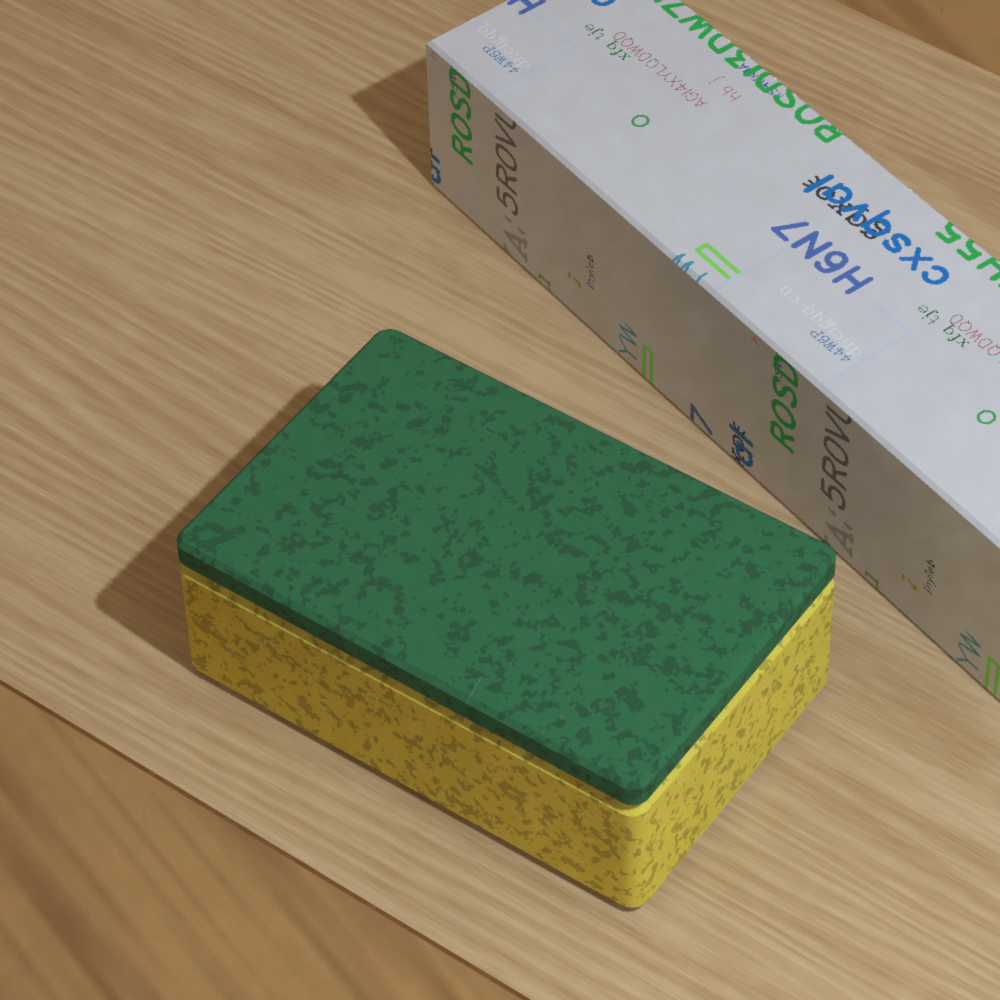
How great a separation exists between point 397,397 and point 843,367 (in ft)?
0.254

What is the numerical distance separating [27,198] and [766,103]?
148mm

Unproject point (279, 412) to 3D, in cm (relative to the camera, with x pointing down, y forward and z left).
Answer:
(-1.6, 72.0, 4.1)

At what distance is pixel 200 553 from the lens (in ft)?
2.137

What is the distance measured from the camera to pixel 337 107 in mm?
774

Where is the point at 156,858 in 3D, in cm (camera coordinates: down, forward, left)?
(6.0, 65.5, 5.8)

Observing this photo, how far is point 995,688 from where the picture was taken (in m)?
0.669

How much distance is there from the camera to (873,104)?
771 mm

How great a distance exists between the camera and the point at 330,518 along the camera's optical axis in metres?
0.655

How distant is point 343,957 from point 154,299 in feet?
0.511

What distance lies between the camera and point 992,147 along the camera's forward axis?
2.501 feet

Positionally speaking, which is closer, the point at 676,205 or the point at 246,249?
the point at 676,205

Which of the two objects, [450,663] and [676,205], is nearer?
[450,663]

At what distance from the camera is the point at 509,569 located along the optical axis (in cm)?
64.7

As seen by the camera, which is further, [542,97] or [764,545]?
[542,97]

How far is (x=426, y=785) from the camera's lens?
2.148ft

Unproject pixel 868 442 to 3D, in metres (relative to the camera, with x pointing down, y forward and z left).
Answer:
(-0.010, 0.664, -0.063)

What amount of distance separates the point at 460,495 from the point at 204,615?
0.048m

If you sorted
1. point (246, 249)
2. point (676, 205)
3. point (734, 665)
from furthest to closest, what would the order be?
point (246, 249) > point (676, 205) > point (734, 665)

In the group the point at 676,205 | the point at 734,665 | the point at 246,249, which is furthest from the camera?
the point at 246,249

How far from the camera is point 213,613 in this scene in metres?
0.660

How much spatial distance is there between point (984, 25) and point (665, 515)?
181 mm

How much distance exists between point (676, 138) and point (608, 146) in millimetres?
13
